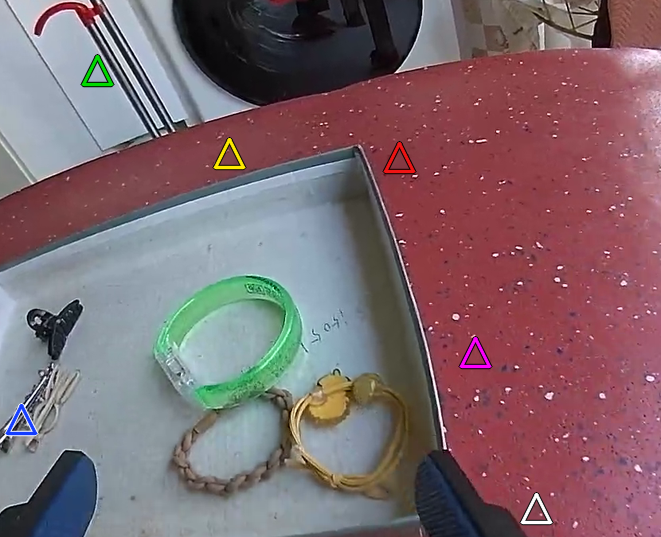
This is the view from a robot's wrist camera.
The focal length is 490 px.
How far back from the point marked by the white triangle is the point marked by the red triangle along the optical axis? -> 164 millimetres.
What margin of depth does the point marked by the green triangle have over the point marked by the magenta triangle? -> 729 millimetres.
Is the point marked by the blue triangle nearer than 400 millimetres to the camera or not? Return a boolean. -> True
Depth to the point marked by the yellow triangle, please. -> 388 millimetres.
